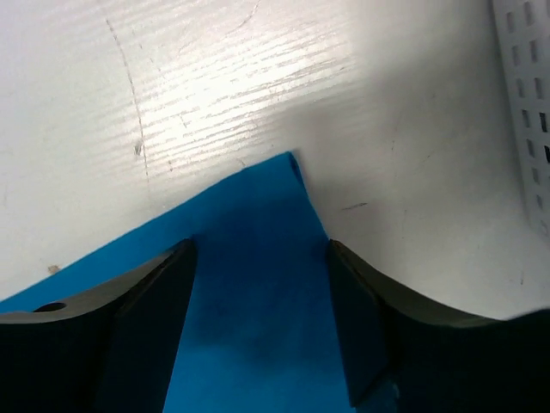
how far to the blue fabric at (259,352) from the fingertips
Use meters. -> About 0.058 m
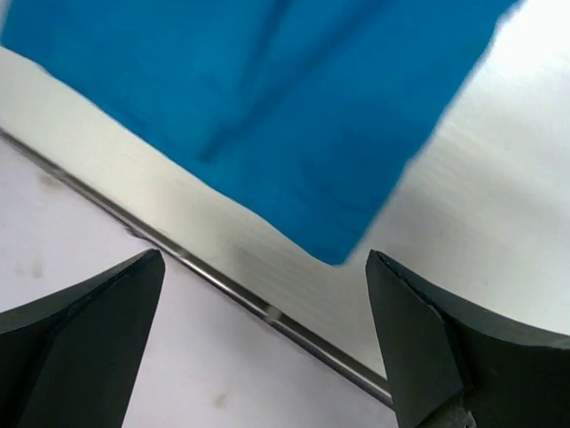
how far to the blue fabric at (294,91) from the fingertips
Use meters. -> About 0.077 m
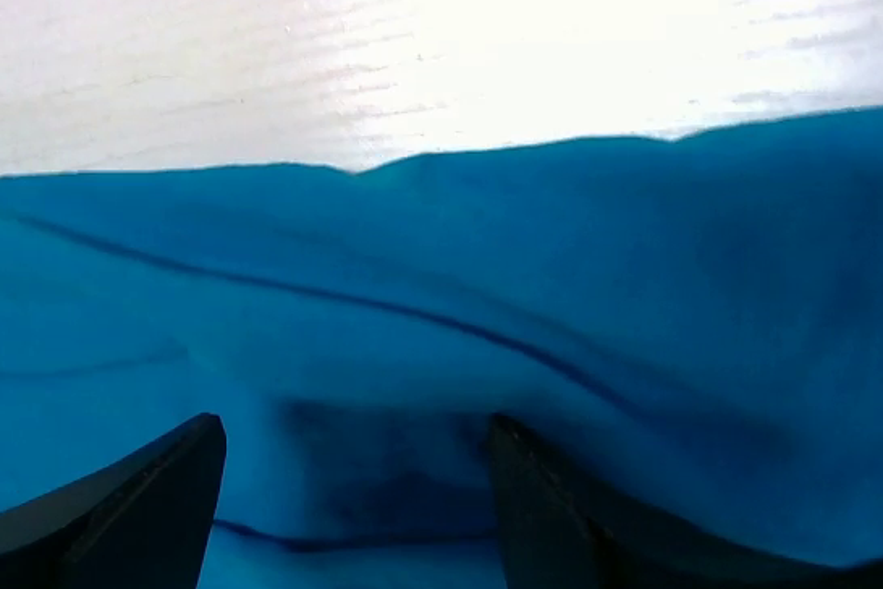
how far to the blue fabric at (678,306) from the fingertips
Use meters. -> About 0.075 m
